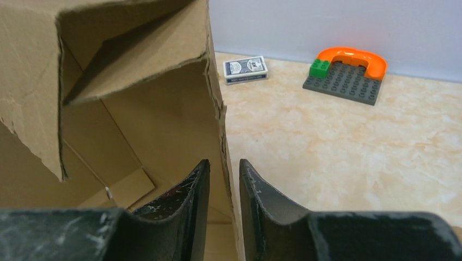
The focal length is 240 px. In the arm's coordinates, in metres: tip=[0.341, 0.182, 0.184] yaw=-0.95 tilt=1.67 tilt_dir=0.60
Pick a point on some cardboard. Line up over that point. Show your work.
Cardboard: pixel (113, 109)
Going straight down, the gripper lands at: (244, 257)
Error right in the image: about -0.140 m
Error up in the image: about 0.126 m
Image right, in the arm's axes = (cos(yaw), sin(yaw)) = (cos(-0.95), sin(-0.95)) = (0.582, -0.813)
Image up, in the arm's axes = (-sin(yaw), cos(yaw)) = (0.813, 0.582)
Move = error right * image right + error up * image up = -0.140 * (0.582, -0.813) + 0.126 * (0.813, 0.582) = (0.021, 0.187) m
Goal = tip + move = (0.341, 0.182) + (0.021, 0.187) = (0.362, 0.369) m
Length of the move = sqrt(0.021^2 + 0.187^2) = 0.188 m
Lined up before moving (within 0.02 m)? 0.188 >= 0.02, so no
